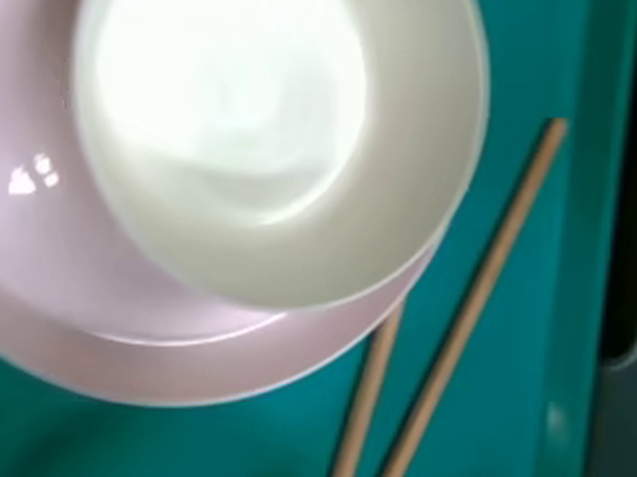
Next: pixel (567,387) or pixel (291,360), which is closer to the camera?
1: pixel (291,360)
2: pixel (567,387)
1

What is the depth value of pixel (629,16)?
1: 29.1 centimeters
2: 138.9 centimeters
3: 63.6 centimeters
1

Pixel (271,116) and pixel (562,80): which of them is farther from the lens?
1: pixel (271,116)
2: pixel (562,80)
2

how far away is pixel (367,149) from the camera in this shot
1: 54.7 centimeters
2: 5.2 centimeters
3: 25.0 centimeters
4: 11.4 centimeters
3

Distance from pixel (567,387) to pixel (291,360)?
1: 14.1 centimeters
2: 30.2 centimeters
1

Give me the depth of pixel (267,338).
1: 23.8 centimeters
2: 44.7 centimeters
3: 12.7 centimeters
1

